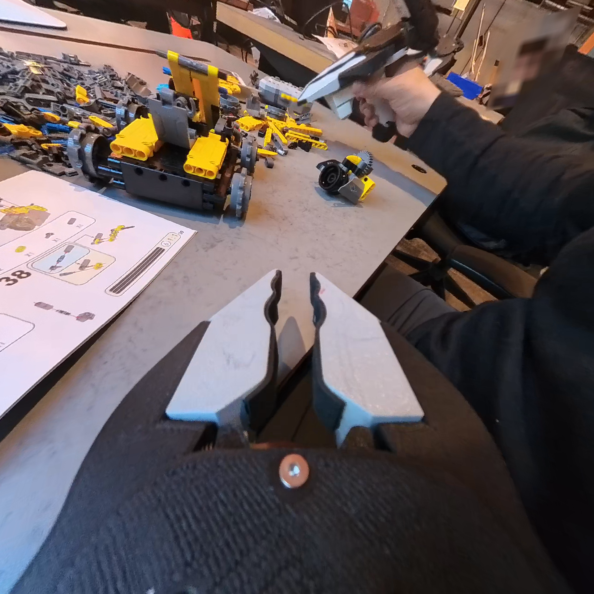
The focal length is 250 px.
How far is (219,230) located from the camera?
0.686ft

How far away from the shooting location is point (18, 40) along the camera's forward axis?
1.081ft

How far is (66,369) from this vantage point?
11.6 centimetres

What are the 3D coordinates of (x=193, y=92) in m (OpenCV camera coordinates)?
(-0.099, -0.197, 0.240)

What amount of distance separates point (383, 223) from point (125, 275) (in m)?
0.27

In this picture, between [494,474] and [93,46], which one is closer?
[494,474]

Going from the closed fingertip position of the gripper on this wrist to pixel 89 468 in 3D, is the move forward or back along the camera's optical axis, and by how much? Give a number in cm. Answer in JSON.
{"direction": "back", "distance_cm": 9.8}

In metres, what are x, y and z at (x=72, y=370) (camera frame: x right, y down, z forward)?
(-0.104, 0.034, 0.116)

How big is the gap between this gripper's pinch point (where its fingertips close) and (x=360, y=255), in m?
0.12

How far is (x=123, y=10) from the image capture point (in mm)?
1601

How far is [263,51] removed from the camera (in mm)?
663

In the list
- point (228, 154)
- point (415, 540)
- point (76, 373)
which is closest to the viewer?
point (415, 540)

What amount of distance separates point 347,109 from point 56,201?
14.99 inches

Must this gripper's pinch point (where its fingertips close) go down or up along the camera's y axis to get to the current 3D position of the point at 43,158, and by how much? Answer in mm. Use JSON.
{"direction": "up", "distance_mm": 91}

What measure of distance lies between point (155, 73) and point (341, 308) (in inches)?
21.52

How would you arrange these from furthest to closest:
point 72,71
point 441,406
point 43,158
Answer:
point 72,71
point 43,158
point 441,406

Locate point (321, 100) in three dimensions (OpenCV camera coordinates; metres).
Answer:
(0.061, -0.487, 0.617)

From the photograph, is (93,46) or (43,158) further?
(93,46)

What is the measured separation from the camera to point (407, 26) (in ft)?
1.04

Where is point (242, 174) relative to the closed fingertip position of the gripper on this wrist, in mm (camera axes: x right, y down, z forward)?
(-44, -85, 50)

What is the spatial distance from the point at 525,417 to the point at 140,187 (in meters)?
0.30

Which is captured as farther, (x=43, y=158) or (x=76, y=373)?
(x=43, y=158)

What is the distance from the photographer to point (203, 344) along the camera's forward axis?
0.276 feet

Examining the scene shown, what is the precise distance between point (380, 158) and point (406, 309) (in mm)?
315

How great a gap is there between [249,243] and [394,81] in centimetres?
33.8

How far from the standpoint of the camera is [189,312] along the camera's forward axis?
153 mm

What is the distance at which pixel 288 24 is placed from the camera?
73.8 centimetres
